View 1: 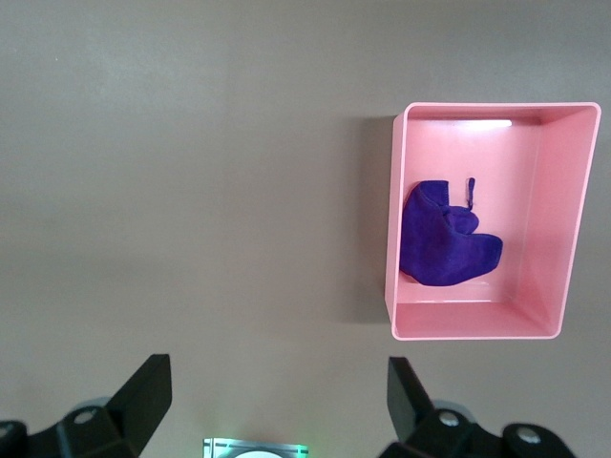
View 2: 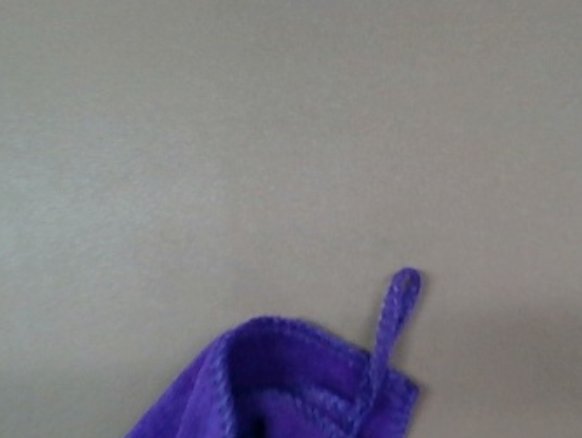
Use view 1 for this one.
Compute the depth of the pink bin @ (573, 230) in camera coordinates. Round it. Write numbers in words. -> Twenty inches
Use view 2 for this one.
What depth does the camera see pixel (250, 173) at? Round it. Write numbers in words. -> Nine inches
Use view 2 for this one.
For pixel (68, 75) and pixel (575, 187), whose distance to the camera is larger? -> Pixel (68, 75)
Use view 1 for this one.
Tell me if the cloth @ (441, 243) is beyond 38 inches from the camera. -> No
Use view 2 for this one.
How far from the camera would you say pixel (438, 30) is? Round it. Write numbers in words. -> Nine inches
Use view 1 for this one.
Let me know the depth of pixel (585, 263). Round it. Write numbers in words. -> Twenty-three inches
